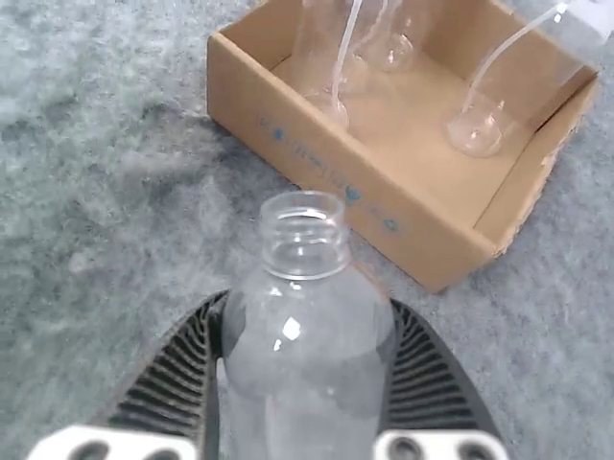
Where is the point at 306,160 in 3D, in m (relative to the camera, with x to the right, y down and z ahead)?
(-0.005, -0.033, 0.205)

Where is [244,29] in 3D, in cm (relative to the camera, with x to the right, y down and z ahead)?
(-3.6, -9.8, 21.2)

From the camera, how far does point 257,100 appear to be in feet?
0.650

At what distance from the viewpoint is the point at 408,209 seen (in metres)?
0.183

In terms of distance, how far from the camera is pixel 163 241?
0.660 ft

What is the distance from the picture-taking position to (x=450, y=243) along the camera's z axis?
0.180 metres

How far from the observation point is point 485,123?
26.4 cm

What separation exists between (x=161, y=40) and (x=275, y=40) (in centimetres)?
7.2

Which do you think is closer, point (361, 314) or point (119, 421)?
point (119, 421)

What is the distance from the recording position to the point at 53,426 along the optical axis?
0.158m

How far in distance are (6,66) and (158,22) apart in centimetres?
8.8

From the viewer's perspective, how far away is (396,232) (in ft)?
0.652

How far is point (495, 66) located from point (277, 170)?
133 mm

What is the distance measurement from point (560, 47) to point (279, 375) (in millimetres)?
197

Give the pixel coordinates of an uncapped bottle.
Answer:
(302,231)

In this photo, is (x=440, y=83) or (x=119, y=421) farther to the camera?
(x=440, y=83)

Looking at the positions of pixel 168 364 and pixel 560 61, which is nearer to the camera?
pixel 168 364

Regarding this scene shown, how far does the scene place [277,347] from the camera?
10.7cm
